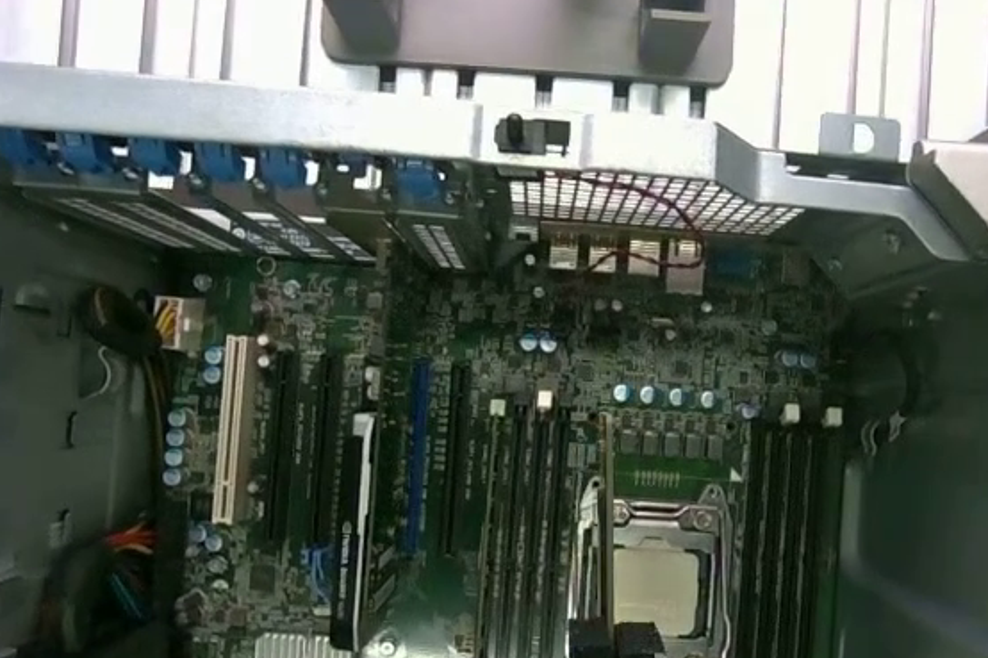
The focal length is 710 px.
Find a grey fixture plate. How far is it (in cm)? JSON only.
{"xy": [480, 6], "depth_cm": 35.3}
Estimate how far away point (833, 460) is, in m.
0.341
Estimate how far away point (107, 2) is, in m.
0.350
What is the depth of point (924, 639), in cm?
26.5
